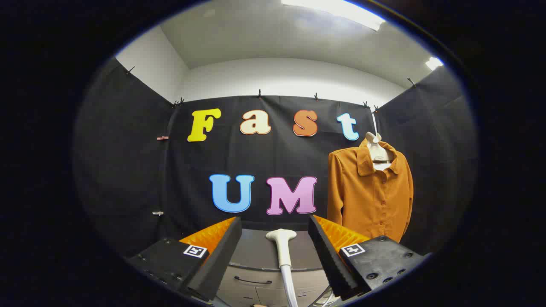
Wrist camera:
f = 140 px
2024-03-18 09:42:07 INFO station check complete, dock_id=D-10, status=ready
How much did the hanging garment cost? I can't tell from the photo what the garment cost.
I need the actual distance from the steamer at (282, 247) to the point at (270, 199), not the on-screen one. Approx. 23.7in.
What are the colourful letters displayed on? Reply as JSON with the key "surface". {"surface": "black curtain"}
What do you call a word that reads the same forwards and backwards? A word that reads the same in both directions is called a palindrome.
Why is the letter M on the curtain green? The letter M is actually pinkish purple, not green.
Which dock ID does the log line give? D-10
